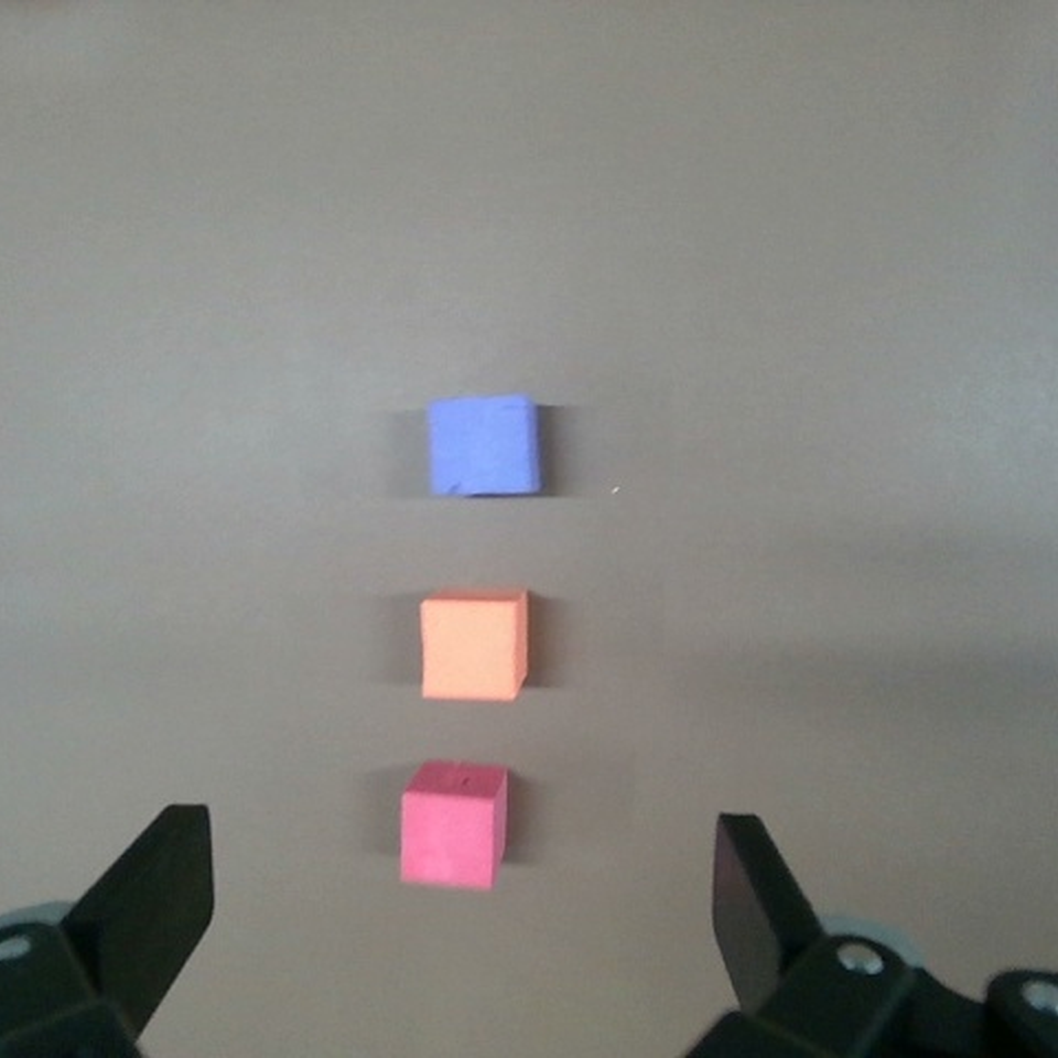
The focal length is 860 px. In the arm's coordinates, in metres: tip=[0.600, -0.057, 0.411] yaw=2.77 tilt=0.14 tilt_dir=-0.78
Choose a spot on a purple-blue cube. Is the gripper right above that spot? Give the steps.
Purple-blue cube: at (483, 450)
Where the gripper would land: (583, 608)
Offset right in the picture ≈ -0.056 m
Offset up in the picture ≈ 0.104 m
Picture right, in the arm's axes = (cos(yaw), sin(yaw)) = (cos(2.77), sin(2.77)) = (-0.932, 0.363)
Picture up, in the arm's axes = (-sin(yaw), cos(yaw)) = (-0.363, -0.932)
Move = offset right * picture right + offset up * picture up = -0.056 * (-0.932, 0.363) + 0.104 * (-0.363, -0.932) = (0.014, -0.117) m
Target = tip + move = (0.600, -0.057) + (0.014, -0.117) = (0.614, -0.174) m
Distance to move = sqrt(0.014^2 + (-0.117)^2) = 0.118 m
Lined up (within 0.02 m)? 0.118 >= 0.02, so no
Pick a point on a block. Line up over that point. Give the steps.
Block: at (455, 803)
Where the gripper would land: (583, 608)
Offset right in the picture ≈ -0.080 m
Offset up in the picture ≈ -0.118 m
Picture right, in the arm's axes = (cos(yaw), sin(yaw)) = (cos(2.77), sin(2.77)) = (-0.932, 0.363)
Picture up, in the arm's axes = (-sin(yaw), cos(yaw)) = (-0.363, -0.932)
Move = offset right * picture right + offset up * picture up = -0.080 * (-0.932, 0.363) + (-0.118) * (-0.363, -0.932) = (0.117, 0.081) m
Target = tip + move = (0.600, -0.057) + (0.117, 0.081) = (0.717, 0.024) m
Distance to move = sqrt(0.117^2 + 0.081^2) = 0.142 m
Already lined up (within 0.02 m)? 0.142 >= 0.02, so no
